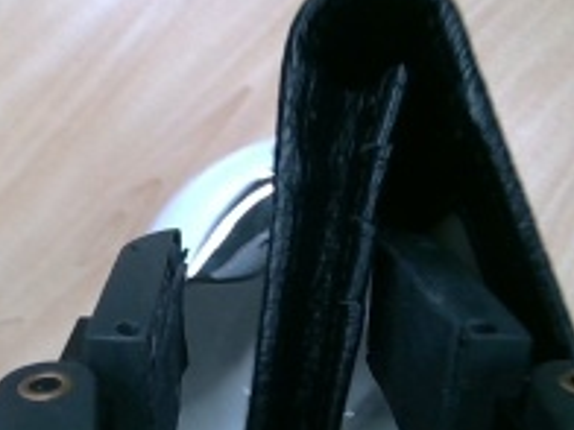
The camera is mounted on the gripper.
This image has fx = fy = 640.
**What's the distance from my viewpoint to point x=563, y=112? (Unit: centimeters) A rough figure will do.**
34 cm

**Range to point x=27, y=185? (Unit: centimeters) A rough figure will do.**
33 cm

**From point x=247, y=255, how far is point x=563, y=112? (Unit: centimeters) A rough figure will do.**
22 cm

**Where along the depth axis is point x=39, y=217, counting from the camera? (Unit: centimeters) A rough figure will do.**
32 cm

**Which object, point x=481, y=118 or point x=24, y=30, has more distance to the camera?**
Point x=24, y=30

**the depth at point x=247, y=255? (Unit: centimeters) A rough figure will do.**
19 cm

**40 cm — is point x=218, y=340 closer than that to the camera? Answer yes or no.**
Yes

